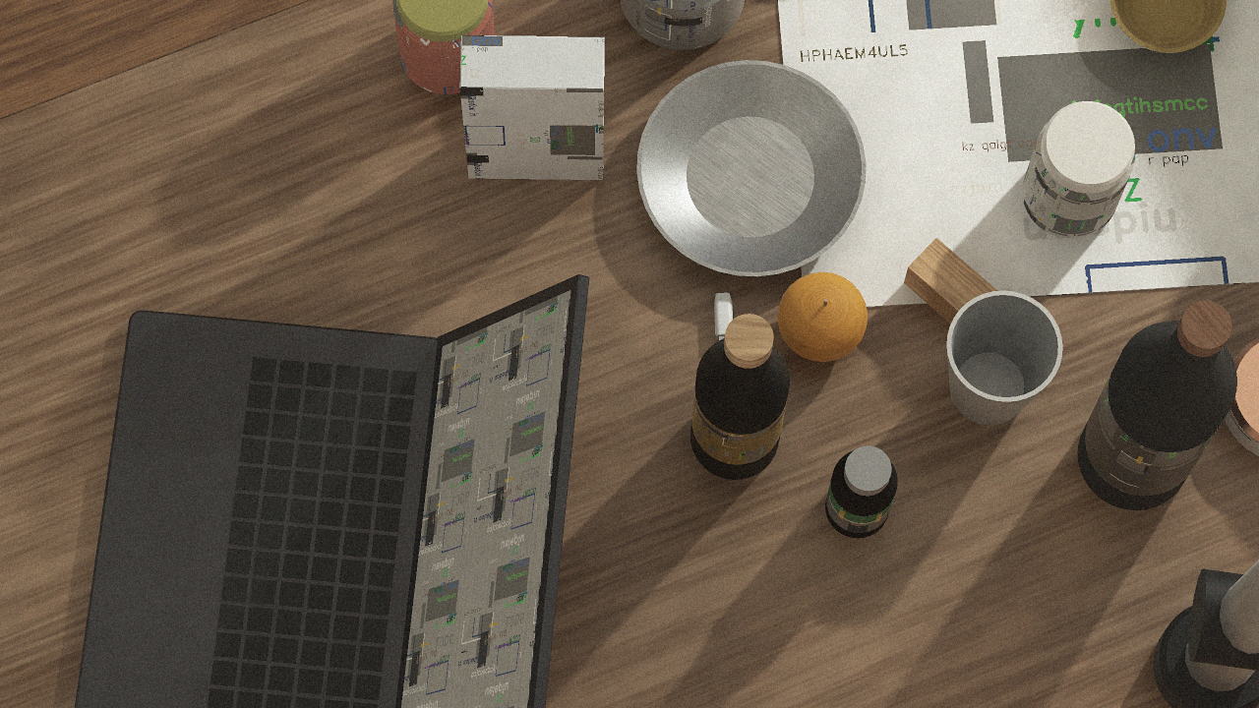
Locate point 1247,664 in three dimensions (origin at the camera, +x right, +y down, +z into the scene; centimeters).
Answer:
(38.4, 19.3, 224.1)

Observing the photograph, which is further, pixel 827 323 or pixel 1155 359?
pixel 827 323

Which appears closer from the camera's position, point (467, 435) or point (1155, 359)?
point (1155, 359)

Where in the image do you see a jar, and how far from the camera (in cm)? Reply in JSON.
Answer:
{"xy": [1079, 169], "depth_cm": 237.7}

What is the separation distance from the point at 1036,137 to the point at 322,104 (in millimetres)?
494

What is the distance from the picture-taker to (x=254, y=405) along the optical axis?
7.950 ft

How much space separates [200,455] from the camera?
2414 mm

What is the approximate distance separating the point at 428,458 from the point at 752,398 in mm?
256

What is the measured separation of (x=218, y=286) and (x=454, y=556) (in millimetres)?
272

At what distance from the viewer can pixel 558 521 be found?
2232 mm

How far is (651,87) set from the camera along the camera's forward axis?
2.505 metres

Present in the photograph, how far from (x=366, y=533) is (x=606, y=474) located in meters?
0.166

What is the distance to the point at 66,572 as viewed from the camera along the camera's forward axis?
94.57 inches

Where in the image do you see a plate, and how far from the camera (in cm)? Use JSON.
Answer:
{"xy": [751, 168], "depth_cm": 248.2}

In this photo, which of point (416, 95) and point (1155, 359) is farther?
point (416, 95)

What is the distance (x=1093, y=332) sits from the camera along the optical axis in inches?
96.75

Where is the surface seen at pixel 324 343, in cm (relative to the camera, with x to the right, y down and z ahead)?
(-20.6, -0.7, 243.7)

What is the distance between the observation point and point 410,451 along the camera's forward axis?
2.416 m

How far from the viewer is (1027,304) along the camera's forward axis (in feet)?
7.760
